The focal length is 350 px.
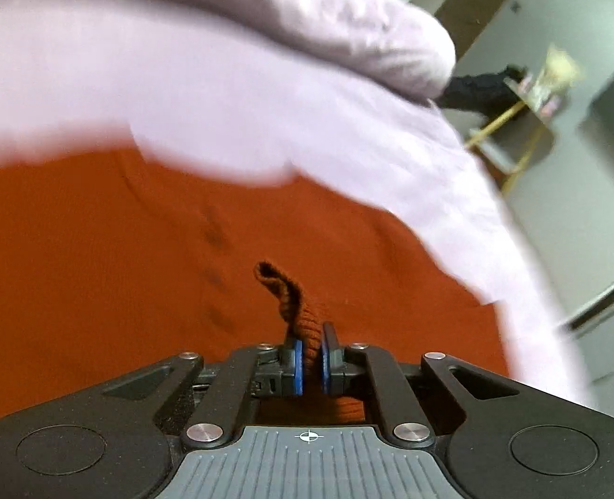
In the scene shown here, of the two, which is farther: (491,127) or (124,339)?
(491,127)

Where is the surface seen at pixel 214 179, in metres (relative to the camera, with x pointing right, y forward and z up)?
(-0.079, 0.289, 0.060)

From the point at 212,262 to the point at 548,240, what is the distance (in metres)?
2.019

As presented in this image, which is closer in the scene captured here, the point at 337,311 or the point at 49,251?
the point at 49,251

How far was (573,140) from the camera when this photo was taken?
155.6 centimetres

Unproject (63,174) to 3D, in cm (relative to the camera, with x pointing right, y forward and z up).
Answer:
(-18.4, 21.5, 5.6)

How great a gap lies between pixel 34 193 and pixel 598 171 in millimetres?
2187

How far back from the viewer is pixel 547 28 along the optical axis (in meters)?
1.728

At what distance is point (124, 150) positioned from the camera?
254 mm

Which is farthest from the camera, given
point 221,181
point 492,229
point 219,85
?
point 492,229

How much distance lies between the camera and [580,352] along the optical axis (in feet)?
3.809

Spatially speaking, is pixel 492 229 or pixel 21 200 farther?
pixel 492 229

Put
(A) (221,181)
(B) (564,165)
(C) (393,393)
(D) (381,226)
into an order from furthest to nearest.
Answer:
1. (B) (564,165)
2. (D) (381,226)
3. (A) (221,181)
4. (C) (393,393)

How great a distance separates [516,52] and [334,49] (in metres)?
2.316

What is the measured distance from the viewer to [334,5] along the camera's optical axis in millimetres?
636

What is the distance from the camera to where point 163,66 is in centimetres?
37.3

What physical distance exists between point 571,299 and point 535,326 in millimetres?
1483

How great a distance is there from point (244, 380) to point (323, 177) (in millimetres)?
313

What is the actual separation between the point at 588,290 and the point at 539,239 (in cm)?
45.3

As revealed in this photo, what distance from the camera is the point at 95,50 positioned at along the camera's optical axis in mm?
332

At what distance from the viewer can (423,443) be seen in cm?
5.8

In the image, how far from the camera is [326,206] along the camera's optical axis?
33.6 centimetres

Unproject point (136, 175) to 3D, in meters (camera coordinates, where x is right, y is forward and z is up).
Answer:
(-0.133, 0.248, 0.058)
